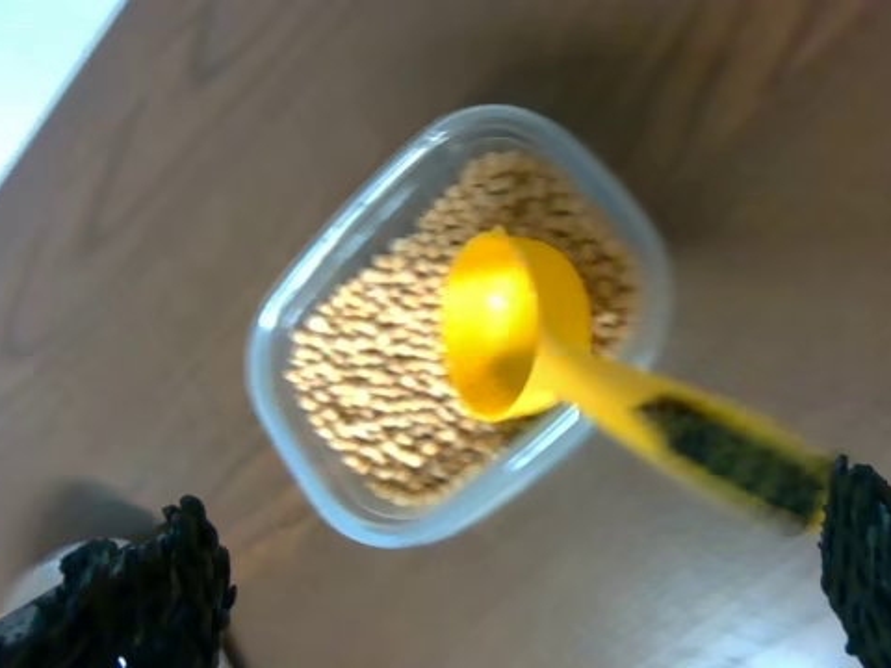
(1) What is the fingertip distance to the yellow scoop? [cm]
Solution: about 12.5 cm
